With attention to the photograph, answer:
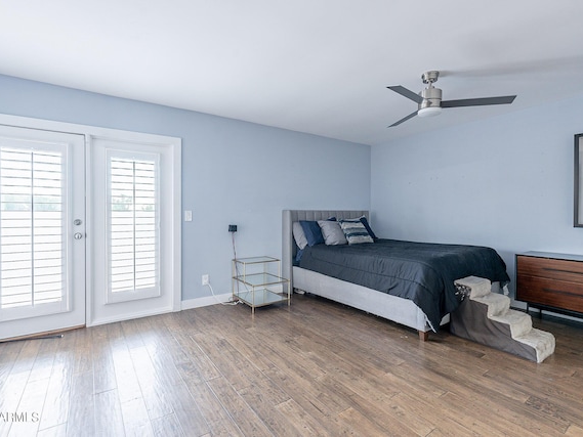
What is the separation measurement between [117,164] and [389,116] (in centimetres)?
335

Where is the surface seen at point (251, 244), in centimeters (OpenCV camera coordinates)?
(-56, 36, 426)

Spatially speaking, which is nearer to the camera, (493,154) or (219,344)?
(219,344)

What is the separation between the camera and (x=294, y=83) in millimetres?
2978

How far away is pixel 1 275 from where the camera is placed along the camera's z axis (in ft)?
9.08

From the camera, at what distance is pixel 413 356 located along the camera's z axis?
2.54 metres

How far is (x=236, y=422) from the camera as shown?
174 centimetres

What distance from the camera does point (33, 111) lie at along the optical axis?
290 centimetres

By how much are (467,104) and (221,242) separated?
10.2 feet

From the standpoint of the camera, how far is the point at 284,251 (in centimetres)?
453

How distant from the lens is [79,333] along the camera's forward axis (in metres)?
3.02

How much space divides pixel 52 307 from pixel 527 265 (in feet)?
16.4

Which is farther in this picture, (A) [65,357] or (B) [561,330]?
(B) [561,330]

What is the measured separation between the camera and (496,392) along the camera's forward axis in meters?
2.02

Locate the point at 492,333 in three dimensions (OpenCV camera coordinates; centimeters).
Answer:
(181, 103, 270)

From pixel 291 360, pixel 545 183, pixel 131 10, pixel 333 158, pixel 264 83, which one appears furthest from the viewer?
pixel 333 158

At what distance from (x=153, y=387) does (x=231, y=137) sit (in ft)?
9.84

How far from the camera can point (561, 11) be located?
1889 mm

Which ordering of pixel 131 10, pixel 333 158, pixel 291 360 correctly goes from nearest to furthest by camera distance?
pixel 131 10, pixel 291 360, pixel 333 158

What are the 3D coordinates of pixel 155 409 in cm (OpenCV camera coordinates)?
(-83, 117, 185)

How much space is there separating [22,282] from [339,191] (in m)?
4.26

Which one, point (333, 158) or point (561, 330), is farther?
point (333, 158)

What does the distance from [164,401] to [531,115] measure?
477cm
